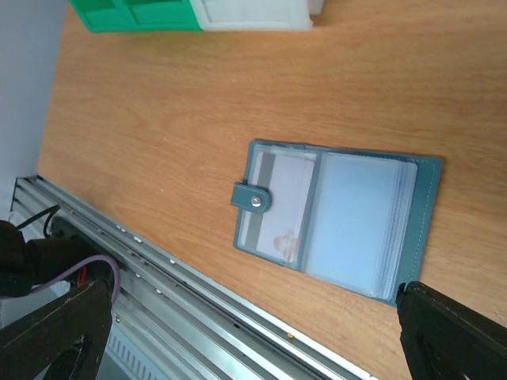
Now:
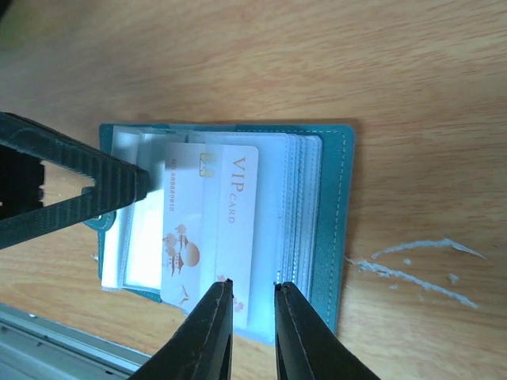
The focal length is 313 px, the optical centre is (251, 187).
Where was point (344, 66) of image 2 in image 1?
out of view
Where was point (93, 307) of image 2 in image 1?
[248, 278]
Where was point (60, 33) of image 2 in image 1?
[279, 64]
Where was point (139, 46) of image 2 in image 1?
[355, 101]
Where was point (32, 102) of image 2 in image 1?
[235, 107]
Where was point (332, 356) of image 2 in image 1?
on the gripper
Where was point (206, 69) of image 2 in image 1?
[414, 140]
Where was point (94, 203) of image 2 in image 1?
moved
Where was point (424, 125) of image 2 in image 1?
out of view
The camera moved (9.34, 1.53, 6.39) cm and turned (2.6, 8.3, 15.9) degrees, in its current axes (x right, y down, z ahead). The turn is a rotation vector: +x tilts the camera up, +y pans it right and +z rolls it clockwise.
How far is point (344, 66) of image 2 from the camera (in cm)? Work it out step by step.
In image 1: out of view, so can't triangulate
Depth by eye ≈ 13.3 cm
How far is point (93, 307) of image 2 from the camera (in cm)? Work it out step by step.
In image 1: (248, 278)
Lens distortion: small
Corrected for the turn = (248, 278) rotated by (-2.6, -8.3, -15.9) degrees = (230, 298)
Shift in x = 230 − 93 = 137 px
Pixels from centre = 230 − 251 = -21 px
Depth = (focal length × move right − pixels from centre × move ahead) / shift = (313 × 9.34 − (-21) × 6.39) / 137 = (2923.42 − (-134.19)) / 137 = 3057.61 / 137 = 22.3 cm
